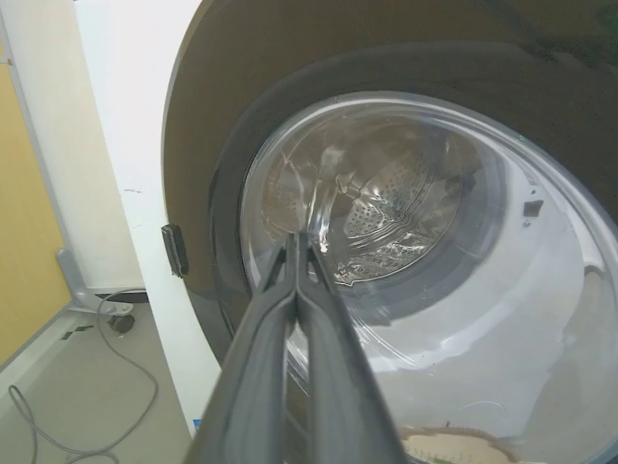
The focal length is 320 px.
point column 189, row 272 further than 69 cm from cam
No
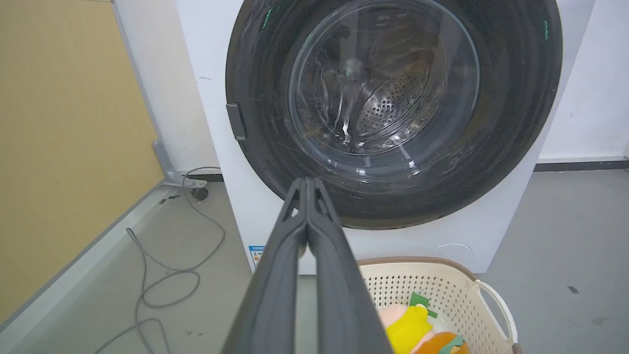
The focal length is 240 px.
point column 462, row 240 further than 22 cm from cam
Yes
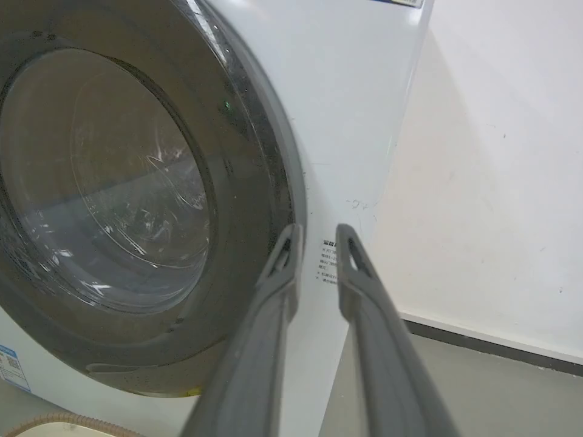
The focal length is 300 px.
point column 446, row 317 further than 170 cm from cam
No
